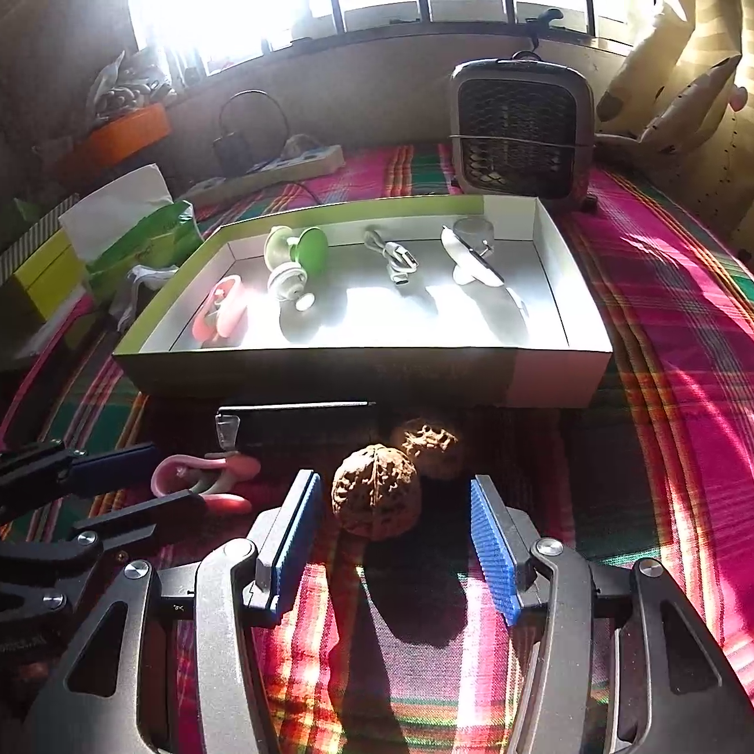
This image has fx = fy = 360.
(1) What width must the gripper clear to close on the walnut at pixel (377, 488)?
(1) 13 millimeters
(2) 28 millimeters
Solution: (2) 28 millimeters
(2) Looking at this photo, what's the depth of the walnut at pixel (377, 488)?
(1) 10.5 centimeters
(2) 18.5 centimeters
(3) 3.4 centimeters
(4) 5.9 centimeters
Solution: (1) 10.5 centimeters
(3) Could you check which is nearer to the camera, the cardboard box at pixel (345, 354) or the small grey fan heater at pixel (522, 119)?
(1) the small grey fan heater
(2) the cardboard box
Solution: (2) the cardboard box
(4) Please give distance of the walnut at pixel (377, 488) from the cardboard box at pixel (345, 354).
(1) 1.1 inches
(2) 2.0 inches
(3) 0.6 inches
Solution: (2) 2.0 inches
